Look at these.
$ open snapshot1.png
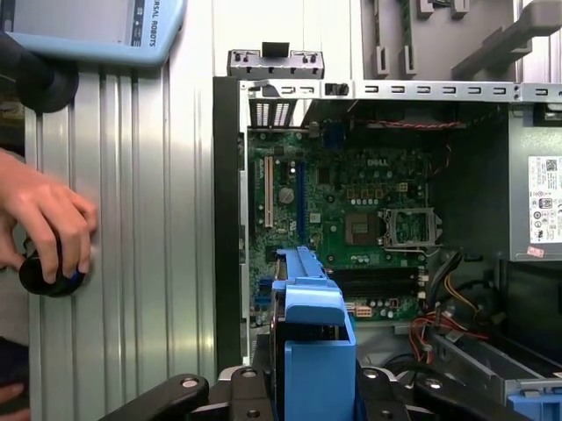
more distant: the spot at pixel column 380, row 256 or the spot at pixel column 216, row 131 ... The spot at pixel column 380, row 256
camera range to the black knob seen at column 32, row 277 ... 39 centimetres
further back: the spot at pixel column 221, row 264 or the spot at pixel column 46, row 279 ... The spot at pixel column 46, row 279
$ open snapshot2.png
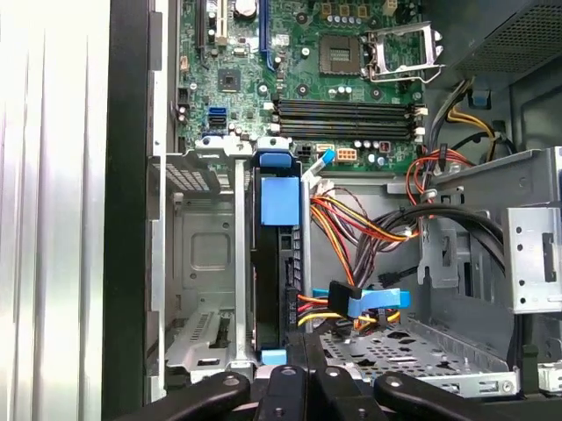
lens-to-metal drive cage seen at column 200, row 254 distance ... 33 centimetres
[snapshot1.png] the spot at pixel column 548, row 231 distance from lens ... 31 centimetres
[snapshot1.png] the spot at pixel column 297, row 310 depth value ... 11 centimetres
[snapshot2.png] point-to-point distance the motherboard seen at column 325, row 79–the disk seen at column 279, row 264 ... 23 centimetres
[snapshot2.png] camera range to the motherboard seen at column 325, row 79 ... 35 centimetres
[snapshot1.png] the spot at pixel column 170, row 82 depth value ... 44 centimetres
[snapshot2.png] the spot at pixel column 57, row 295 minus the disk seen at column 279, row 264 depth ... 13 centimetres
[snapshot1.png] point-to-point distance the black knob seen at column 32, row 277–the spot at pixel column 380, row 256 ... 41 centimetres
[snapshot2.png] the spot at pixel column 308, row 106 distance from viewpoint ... 34 centimetres
